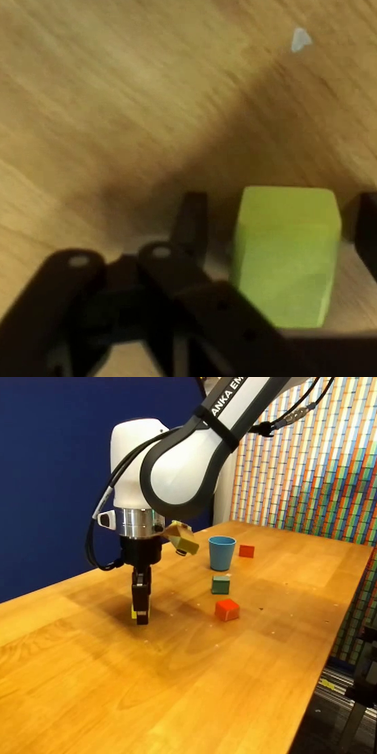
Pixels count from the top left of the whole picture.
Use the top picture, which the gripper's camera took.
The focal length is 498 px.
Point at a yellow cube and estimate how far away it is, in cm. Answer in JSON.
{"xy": [287, 256], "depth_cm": 14.4}
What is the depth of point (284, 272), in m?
0.146
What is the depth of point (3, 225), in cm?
16.3
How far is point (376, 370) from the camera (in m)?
0.087
